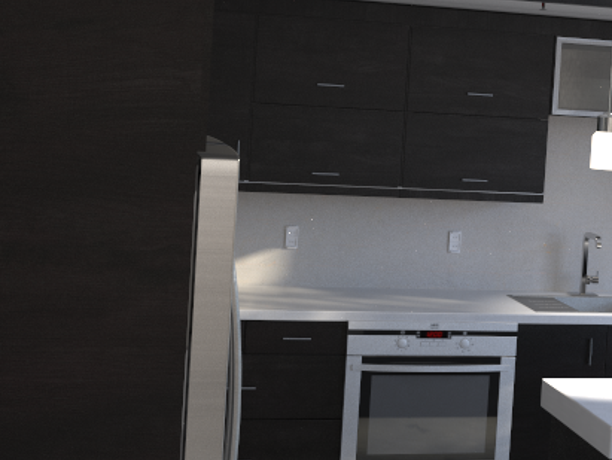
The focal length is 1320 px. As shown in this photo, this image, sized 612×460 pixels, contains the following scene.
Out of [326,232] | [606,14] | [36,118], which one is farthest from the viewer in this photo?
[326,232]

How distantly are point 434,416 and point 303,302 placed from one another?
782 mm

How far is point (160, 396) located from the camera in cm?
219

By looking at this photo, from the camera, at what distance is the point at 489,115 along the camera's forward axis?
625 cm

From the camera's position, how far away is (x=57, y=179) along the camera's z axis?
2124mm

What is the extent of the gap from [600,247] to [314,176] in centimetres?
164

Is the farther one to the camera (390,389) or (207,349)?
(390,389)

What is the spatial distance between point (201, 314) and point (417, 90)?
412cm

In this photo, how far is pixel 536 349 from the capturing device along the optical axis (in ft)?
19.9

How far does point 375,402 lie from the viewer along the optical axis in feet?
19.5

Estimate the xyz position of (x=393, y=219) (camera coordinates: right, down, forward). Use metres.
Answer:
(0.44, -0.05, 6.58)

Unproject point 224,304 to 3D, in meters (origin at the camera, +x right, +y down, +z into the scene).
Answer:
(-0.13, 0.12, 2.20)

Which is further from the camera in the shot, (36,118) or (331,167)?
(331,167)

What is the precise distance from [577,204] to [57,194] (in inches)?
194

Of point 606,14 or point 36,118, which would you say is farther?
point 606,14

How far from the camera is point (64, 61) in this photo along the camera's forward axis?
2103mm

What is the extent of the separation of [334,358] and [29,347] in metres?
3.84

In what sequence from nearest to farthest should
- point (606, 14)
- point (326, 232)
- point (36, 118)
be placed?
1. point (36, 118)
2. point (606, 14)
3. point (326, 232)

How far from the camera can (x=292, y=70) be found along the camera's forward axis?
6.08 metres

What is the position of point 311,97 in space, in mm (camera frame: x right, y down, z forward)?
(28, -612, 6114)

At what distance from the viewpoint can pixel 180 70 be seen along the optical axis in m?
2.13

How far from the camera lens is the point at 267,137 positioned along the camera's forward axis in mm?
6104

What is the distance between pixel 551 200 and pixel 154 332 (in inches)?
188
